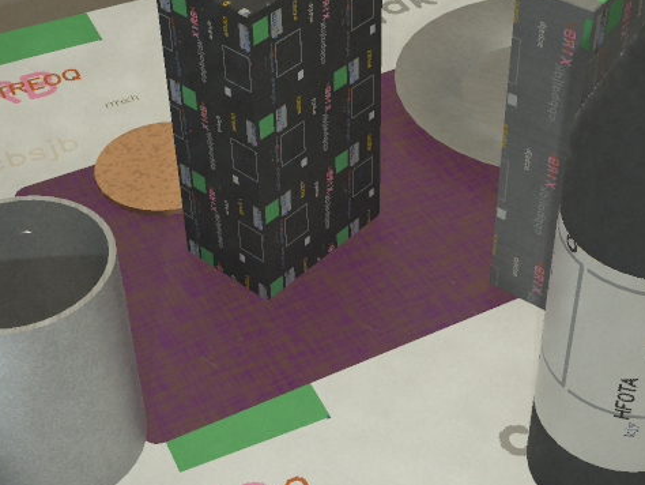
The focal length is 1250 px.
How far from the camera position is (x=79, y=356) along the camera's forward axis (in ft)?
1.686

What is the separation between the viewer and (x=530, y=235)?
62.8 cm

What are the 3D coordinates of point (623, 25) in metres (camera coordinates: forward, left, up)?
(0.564, -0.137, 0.099)

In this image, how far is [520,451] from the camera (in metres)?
0.585

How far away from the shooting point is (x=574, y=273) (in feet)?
1.562

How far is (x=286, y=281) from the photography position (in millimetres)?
668

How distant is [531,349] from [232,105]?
19.6 cm

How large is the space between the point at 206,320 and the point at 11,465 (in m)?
0.143

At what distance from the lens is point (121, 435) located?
563mm

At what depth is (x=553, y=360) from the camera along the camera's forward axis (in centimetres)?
51.6

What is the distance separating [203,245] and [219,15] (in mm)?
159

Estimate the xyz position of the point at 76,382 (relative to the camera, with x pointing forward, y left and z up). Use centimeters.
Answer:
(52.1, 10.2, -5.8)

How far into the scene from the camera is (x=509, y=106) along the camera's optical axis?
58.9 centimetres

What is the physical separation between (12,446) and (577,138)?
271 mm

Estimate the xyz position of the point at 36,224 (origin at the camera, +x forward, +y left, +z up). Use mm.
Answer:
(560, 128, 8)

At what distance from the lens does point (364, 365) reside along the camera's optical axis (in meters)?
0.627
